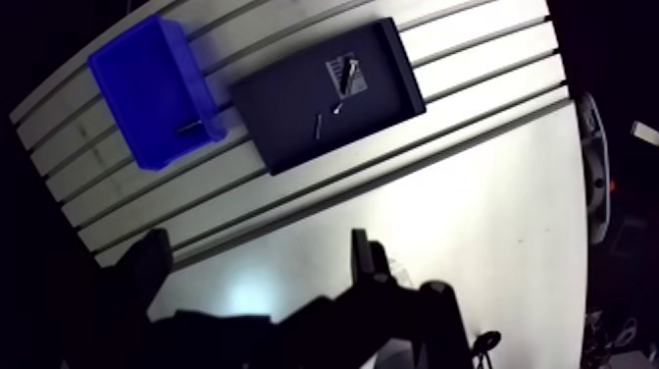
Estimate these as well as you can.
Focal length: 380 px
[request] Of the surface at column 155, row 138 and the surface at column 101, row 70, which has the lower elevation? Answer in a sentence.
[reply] The one that's lower is the surface at column 155, row 138.
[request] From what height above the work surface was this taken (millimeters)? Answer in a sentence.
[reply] The camera is 469 millimetres above the work surface.
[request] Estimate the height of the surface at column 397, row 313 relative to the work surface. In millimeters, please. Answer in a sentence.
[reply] The surface at column 397, row 313 is 373 millimetres above the work surface.
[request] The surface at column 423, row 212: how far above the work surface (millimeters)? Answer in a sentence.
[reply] The surface at column 423, row 212 is 0 millimetres above the work surface.
